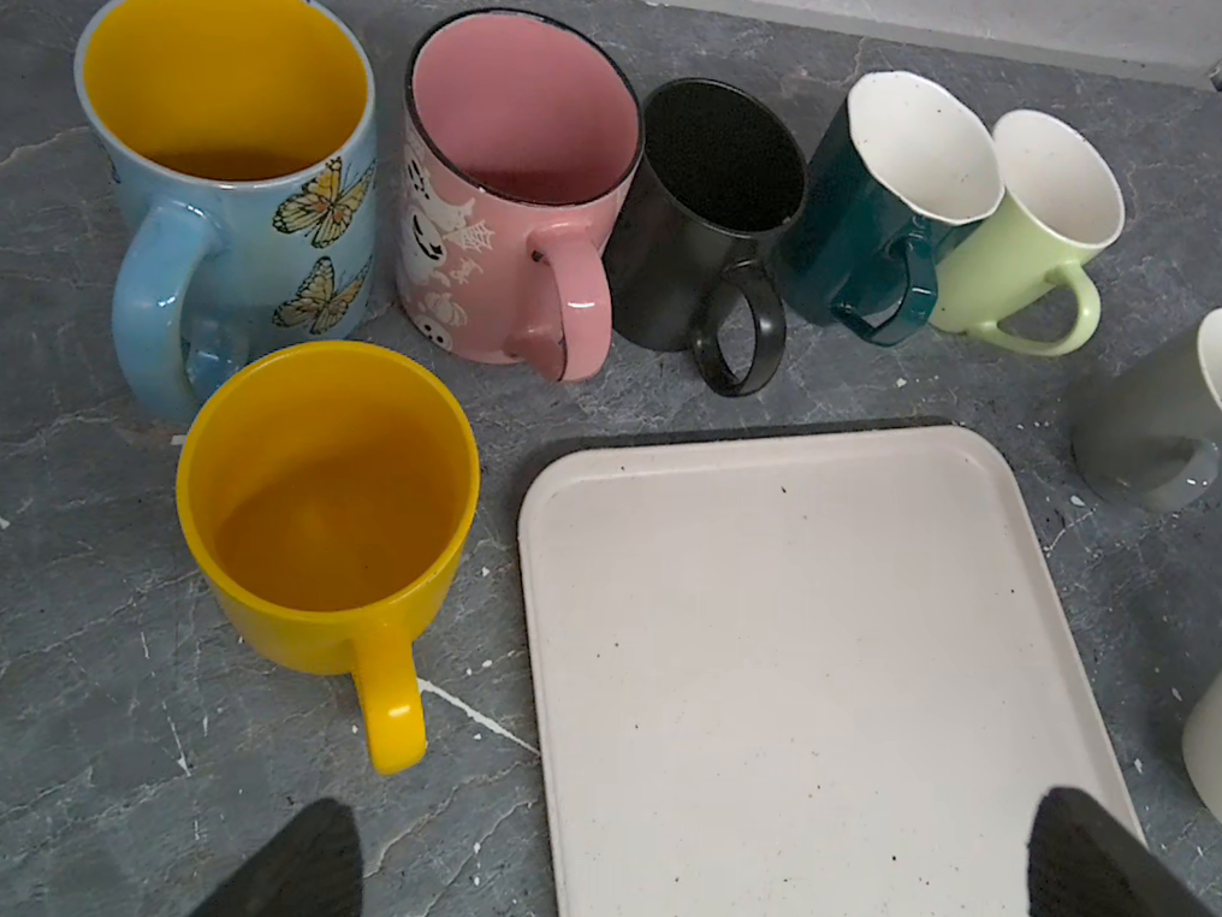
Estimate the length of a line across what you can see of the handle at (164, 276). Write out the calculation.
True size ≈ 6.3 cm
Edge pixels: (149, 409), (173, 200)
Size in pixels = √((173 − 149)² + (409 − 200)²) = 210 px
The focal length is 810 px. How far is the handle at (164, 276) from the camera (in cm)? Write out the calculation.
Distance = focal length × true size ÷ size in pixels = 810 × 6.3 ÷ 210 = 24.3 cm
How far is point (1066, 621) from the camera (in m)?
0.41
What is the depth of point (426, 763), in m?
0.30
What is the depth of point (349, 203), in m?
0.28
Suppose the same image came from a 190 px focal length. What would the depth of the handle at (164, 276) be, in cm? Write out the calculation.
Distance = focal length × true size ÷ size in pixels = 190 × 6.3 ÷ 210 = 5.7 cm
